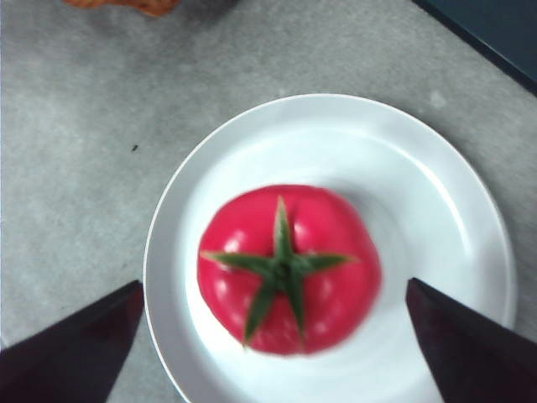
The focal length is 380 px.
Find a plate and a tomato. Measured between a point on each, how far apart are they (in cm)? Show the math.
Plate: at (431, 217), depth ~ 19.5 cm
Tomato: at (289, 266), depth ~ 14.6 cm
Gap in the image plane ~ 7.7 cm
Depth gap = 19.5 - 14.6 = 4.9 cm
Straight-line distance = sqrt(gap in the image plane**2 + depth gap**2) = sqrt(7.7**2 + 4.9**2) = 9.1 cm
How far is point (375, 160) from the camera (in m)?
0.21
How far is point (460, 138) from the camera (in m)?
0.20
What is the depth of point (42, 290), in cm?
25.1
